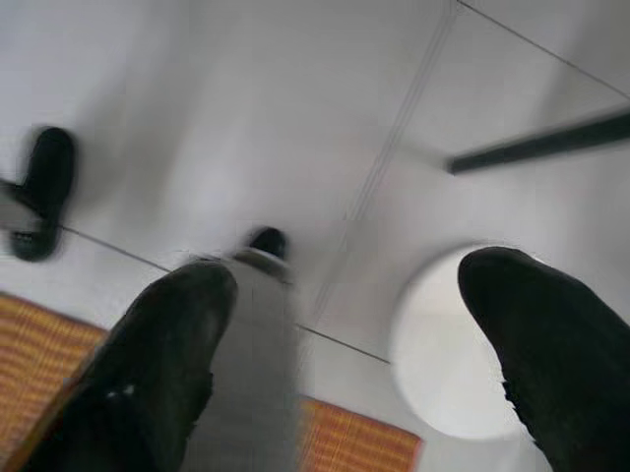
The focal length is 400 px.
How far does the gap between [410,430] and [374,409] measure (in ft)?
0.22

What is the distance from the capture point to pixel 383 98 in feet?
1.93

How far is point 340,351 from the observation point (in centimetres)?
59.9

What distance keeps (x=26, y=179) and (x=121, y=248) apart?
0.473ft

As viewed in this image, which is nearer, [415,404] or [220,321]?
[220,321]

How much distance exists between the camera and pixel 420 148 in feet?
1.96

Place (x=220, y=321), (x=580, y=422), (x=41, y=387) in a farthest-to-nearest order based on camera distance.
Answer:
(x=41, y=387) > (x=220, y=321) > (x=580, y=422)

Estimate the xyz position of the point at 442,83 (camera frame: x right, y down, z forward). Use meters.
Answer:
(0.191, -0.215, 0.596)

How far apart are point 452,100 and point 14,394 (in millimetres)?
749

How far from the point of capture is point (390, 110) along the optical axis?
0.59m

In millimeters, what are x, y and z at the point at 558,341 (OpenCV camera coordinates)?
(42, 20, 68)

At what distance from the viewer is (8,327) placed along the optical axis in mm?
546

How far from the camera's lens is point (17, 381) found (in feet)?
1.77

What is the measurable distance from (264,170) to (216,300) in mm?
503

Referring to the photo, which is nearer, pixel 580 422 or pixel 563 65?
pixel 580 422

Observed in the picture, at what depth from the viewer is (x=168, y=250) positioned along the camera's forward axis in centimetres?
57.6

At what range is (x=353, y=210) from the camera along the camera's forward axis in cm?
59.0
